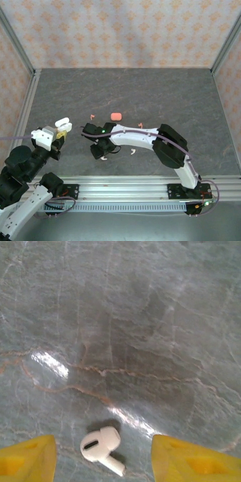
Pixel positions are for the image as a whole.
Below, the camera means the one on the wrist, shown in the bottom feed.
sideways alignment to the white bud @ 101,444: 0.001 m to the left
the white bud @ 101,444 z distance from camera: 0.114 m
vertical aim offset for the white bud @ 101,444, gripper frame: 0.016 m down
